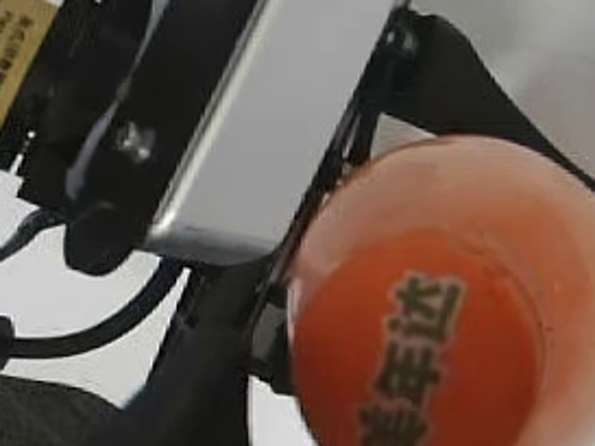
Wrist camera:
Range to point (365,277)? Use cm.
Roughly 12.1 cm from the viewpoint.
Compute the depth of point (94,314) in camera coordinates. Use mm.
Close to 392 mm.
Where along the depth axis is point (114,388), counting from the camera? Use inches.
Estimated at 15.5 in.
